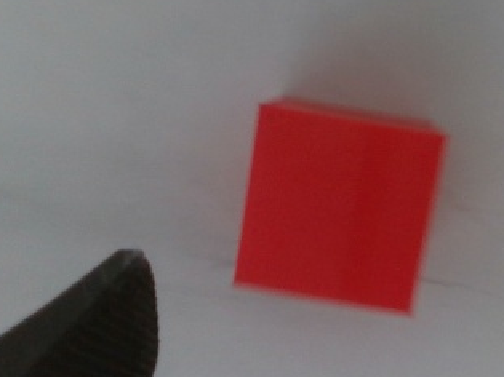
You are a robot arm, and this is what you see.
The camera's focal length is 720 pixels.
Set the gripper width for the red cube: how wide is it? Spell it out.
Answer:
Four centimetres
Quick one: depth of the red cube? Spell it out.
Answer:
Eighteen centimetres
